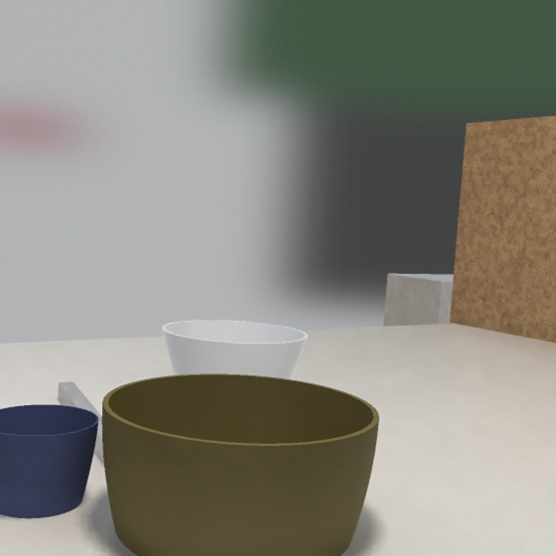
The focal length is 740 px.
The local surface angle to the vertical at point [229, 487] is 5 degrees.
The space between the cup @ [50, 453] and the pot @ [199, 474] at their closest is 1.1 cm.
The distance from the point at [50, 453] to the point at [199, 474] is 12.6 cm.
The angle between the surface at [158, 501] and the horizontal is 82 degrees.
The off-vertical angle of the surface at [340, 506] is 8 degrees.
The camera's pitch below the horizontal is 4 degrees.
